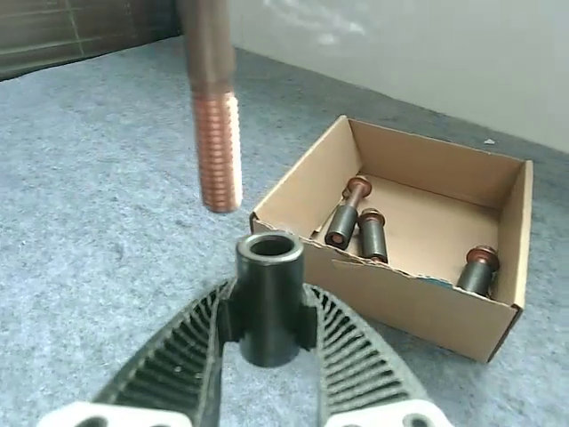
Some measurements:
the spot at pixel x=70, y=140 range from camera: 415 mm.
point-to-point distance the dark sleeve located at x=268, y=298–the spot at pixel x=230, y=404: 132 mm.
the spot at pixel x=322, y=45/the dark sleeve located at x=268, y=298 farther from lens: The spot at pixel x=322, y=45.
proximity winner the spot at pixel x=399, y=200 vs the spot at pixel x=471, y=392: The spot at pixel x=471, y=392.
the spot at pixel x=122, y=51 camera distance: 635 mm.
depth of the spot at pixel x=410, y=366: 223 mm.
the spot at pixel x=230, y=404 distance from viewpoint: 206 mm.
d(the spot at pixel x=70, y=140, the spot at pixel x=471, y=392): 418 mm.
